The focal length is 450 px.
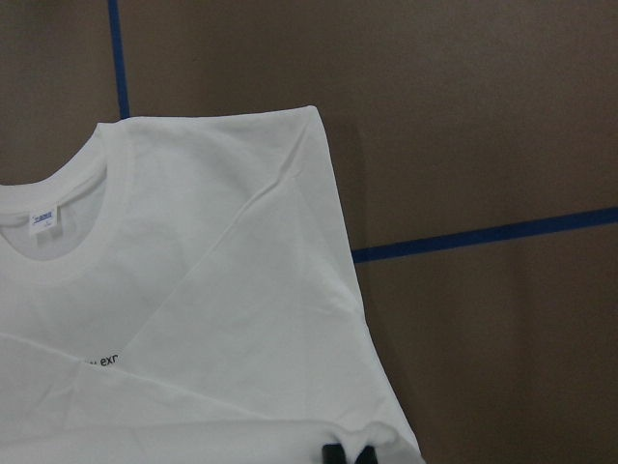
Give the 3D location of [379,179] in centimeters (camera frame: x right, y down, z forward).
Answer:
(5.1, -3.8, 33.3)

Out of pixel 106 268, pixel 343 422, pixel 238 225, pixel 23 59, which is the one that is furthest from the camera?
pixel 23 59

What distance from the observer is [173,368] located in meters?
0.37

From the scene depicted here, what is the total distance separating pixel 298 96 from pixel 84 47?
0.22 m

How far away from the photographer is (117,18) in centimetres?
40.9

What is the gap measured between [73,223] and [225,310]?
6.71 inches

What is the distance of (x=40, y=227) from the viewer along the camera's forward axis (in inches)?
16.37

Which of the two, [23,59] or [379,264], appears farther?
[23,59]

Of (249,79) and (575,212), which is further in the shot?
(249,79)

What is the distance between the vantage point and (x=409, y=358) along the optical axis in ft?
1.05

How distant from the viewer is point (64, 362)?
398 mm

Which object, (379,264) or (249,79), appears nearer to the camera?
(379,264)

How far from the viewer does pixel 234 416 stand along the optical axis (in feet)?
1.14

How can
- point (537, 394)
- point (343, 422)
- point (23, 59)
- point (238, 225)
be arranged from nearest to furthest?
point (537, 394)
point (343, 422)
point (238, 225)
point (23, 59)

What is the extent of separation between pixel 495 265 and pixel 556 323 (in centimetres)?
5.3

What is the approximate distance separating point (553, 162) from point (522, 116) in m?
0.04

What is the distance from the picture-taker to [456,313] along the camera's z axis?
0.31 m

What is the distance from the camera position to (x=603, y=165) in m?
0.29

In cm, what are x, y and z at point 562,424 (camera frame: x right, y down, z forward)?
(16.5, 12.7, 29.1)

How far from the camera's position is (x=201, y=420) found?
357mm

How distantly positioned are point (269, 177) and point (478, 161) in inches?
6.14

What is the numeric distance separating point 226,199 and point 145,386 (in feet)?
0.56

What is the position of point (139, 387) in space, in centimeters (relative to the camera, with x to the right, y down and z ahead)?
(-14.3, 13.1, 37.4)
